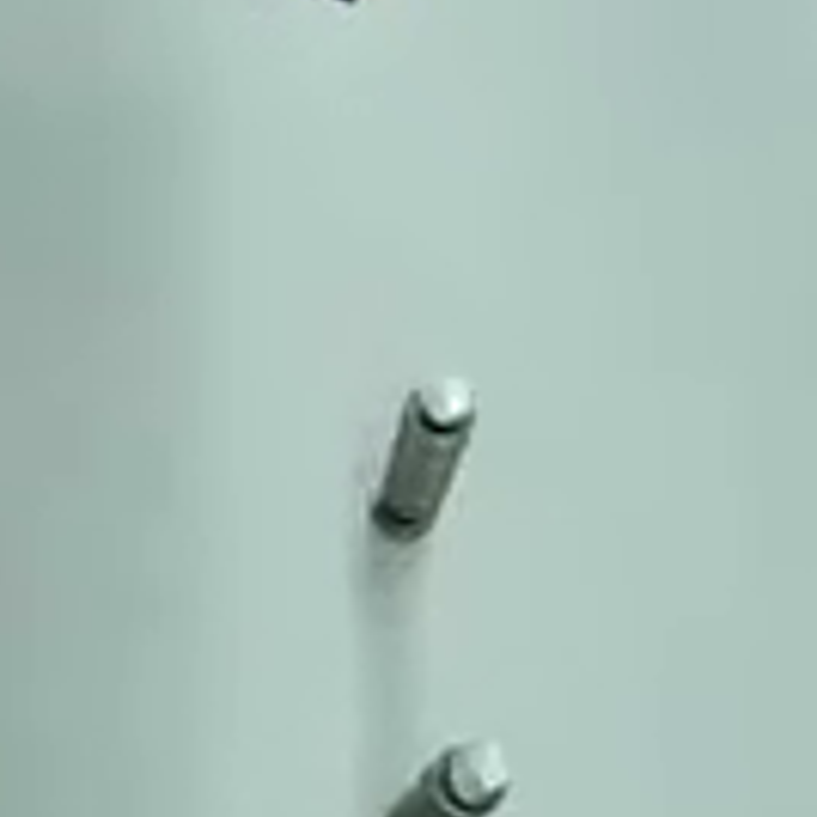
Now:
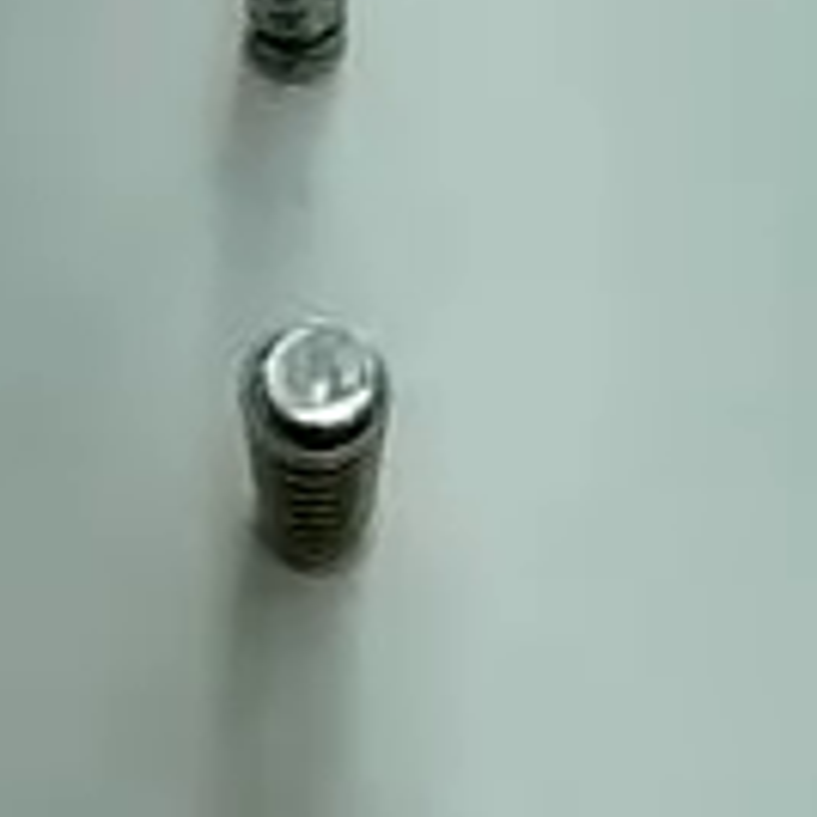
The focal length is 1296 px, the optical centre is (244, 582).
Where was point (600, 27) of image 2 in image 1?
[598, 488]
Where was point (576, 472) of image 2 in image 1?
[576, 791]
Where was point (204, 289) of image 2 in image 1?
[347, 667]
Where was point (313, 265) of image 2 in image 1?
[416, 654]
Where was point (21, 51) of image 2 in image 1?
[218, 483]
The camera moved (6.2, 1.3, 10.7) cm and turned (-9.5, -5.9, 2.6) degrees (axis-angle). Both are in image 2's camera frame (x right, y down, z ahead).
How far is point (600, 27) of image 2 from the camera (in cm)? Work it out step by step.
Match in image 1: (598, 488)
Lens distortion: too large to triangulate
Estimated depth ≈ 20.1 cm
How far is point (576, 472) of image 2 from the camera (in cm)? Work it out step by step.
Match in image 1: (576, 791)
Lens distortion: too large to triangulate
Estimated depth ≈ 18.6 cm
